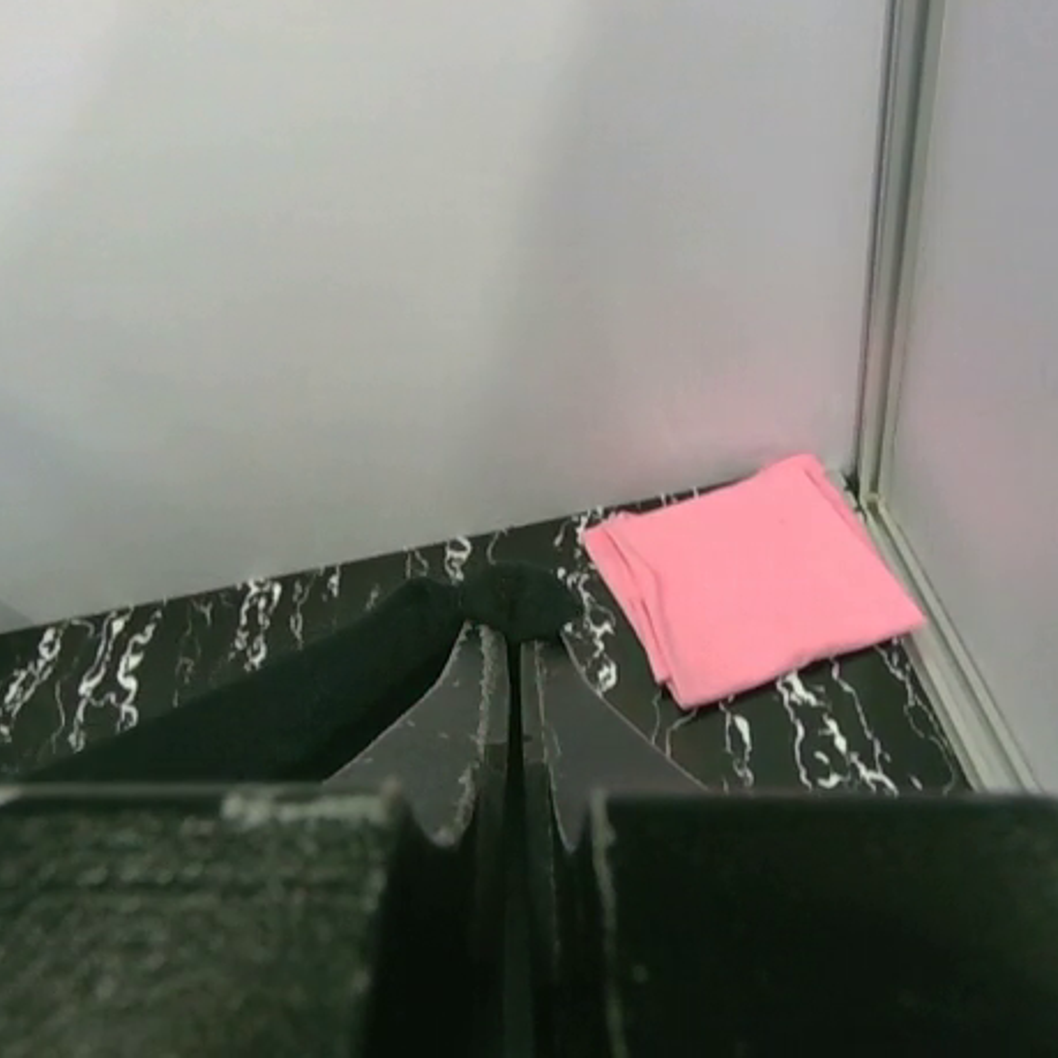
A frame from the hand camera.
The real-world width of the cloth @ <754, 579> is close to 9.0 in.
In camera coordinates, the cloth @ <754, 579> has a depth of 32.0 in.
